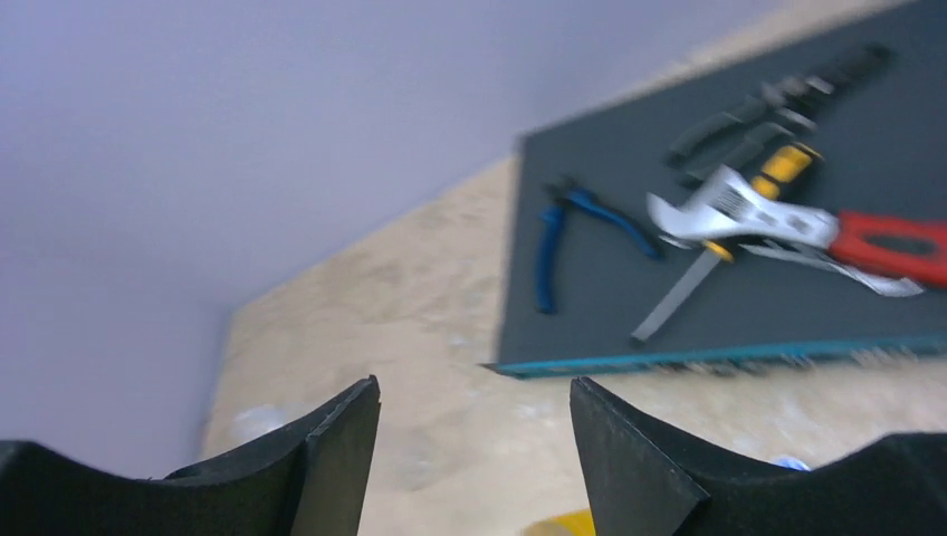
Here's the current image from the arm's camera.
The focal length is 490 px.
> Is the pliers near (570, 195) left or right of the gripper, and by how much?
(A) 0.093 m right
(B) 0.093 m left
A
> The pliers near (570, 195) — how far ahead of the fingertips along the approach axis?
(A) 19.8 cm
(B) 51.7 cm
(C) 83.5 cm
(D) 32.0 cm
D
